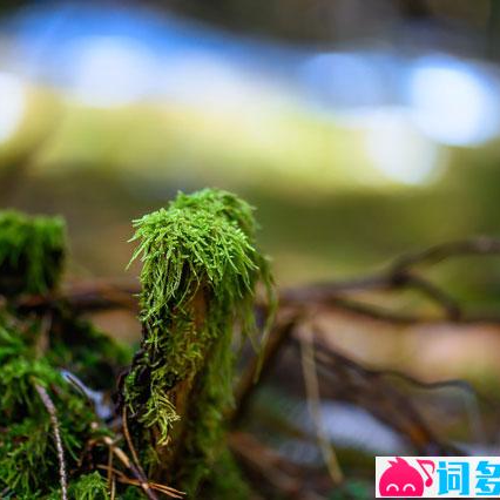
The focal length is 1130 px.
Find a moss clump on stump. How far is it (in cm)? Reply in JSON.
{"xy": [189, 330], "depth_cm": 37.2}
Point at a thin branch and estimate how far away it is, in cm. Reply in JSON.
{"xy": [316, 409], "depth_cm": 49.2}
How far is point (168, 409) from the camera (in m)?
0.373
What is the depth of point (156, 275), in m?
0.361
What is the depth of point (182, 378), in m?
0.377
